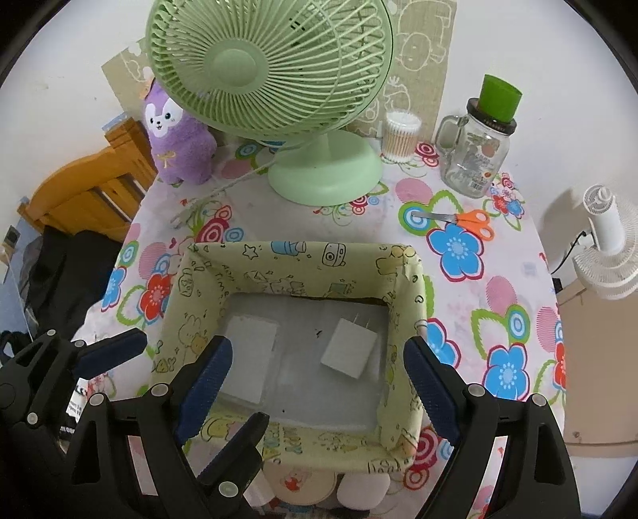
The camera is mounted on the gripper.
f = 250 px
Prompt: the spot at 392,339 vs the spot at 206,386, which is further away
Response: The spot at 392,339

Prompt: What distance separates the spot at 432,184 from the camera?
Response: 0.324 m

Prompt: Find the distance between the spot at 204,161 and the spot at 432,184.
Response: 0.365 m

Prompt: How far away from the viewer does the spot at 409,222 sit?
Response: 0.299 m

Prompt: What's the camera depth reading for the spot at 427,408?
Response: 0.082 m

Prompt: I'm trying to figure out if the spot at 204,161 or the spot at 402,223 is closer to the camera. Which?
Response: The spot at 402,223

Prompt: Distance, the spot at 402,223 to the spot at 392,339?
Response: 0.166 m

